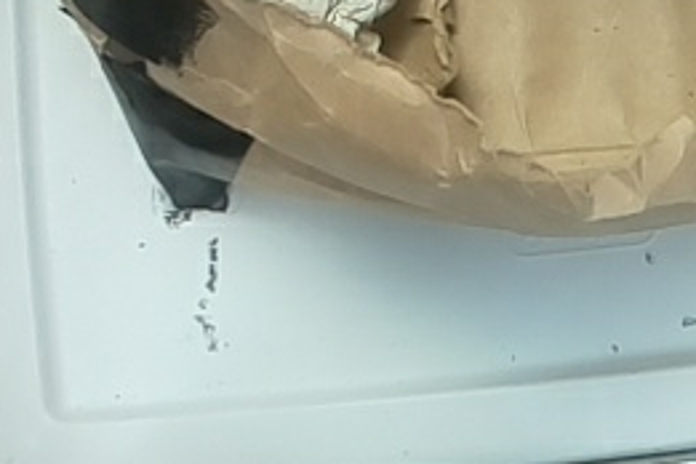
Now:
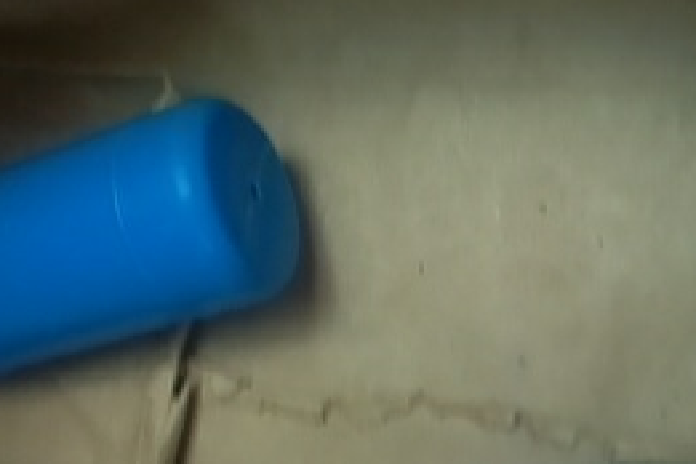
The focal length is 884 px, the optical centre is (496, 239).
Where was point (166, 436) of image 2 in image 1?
out of view
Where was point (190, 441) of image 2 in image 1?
out of view
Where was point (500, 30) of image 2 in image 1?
out of view
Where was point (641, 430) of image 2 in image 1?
out of view
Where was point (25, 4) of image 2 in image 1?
out of view
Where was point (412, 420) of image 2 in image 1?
out of view
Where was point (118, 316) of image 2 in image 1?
out of view
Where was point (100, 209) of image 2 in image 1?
out of view
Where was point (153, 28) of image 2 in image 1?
out of view
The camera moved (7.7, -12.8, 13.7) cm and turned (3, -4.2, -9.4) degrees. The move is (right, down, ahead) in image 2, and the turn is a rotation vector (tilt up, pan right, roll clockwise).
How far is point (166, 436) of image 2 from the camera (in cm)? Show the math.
In image 1: out of view, so can't triangulate
Depth ≈ 15.6 cm
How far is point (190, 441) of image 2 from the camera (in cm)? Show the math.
In image 1: out of view, so can't triangulate
Depth ≈ 15.8 cm
